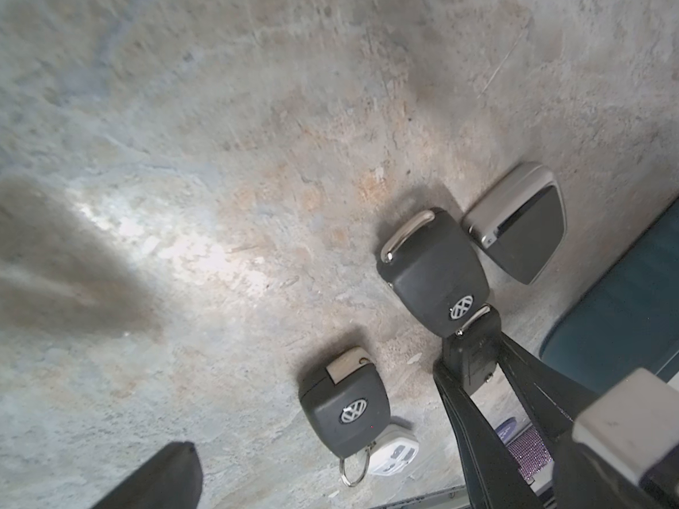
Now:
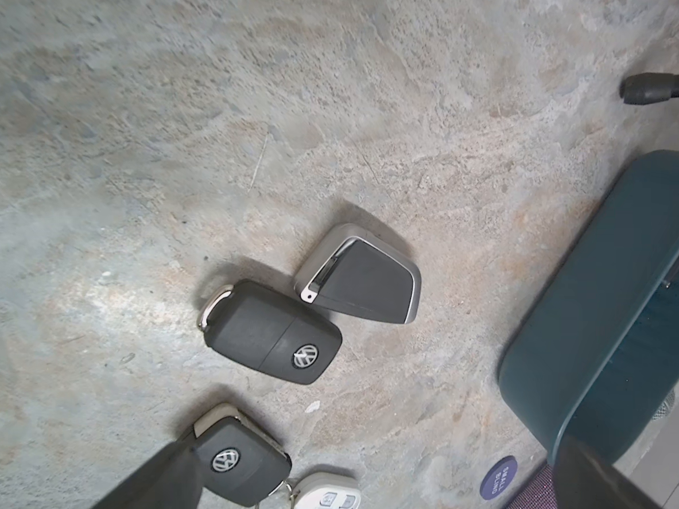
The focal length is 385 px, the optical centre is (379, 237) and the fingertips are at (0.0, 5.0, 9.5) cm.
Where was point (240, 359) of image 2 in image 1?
[408, 301]
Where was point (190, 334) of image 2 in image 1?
[358, 263]
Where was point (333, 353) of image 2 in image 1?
[478, 307]
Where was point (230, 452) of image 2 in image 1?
[360, 403]
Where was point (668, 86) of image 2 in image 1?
out of view
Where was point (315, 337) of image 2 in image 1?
[479, 288]
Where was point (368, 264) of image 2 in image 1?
[544, 216]
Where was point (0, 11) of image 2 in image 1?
out of view
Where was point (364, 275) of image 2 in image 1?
[536, 227]
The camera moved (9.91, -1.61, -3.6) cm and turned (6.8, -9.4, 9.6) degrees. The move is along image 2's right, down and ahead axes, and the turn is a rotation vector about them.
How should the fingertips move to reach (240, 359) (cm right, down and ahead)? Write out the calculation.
In image 1: (408, 301)
Lens distortion: small
Corrected for the turn = (408, 301) rotated by (-6.8, 9.4, -9.6) degrees = (489, 340)
Shift in x = 489 - 240 = 249 px
Pixels from centre = 489 - 379 = 110 px
Depth = (focal length * move right - pixels from centre * move ahead) / shift = (385 * 9.91 - 110 * (-3.6)) / 249 = (3815.35 - (-396)) / 249 = 4211.35 / 249 = 16.9 cm
Right of the camera ~ -6.1 cm
Down from the camera ~ 5.0 cm
From the fingertips = (right, down, depth) - fingertips = (-6.1, 5.0, 16.9) - (0.0, 5.0, 9.5) = (-6.1, 0.0, 7.4) cm
Would the fingertips close on that exact spot? no
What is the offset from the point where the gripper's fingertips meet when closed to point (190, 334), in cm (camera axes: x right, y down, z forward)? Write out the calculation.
In image 1: (358, 263)
Lens distortion: small
Corrected for the turn = (358, 263) rotated by (-6.8, 9.4, -9.6) degrees = (430, 308)
Shift in x = 430 - 190 = 240 px
Pixels from centre = 430 - 379 = 51 px
Depth = (focal length * move right - pixels from centre * move ahead) / shift = (385 * 9.91 - 51 * (-3.6)) / 240 = (3815.35 - (-183.6)) / 240 = 3998.95 / 240 = 16.7 cm
Right of the camera ~ -8.1 cm
Down from the camera ~ 3.9 cm
From the fingertips = (right, down, depth) - fingertips = (-8.1, 3.9, 16.7) - (0.0, 5.0, 9.5) = (-8.1, -1.1, 7.2) cm
Would the fingertips close on that exact spot? no
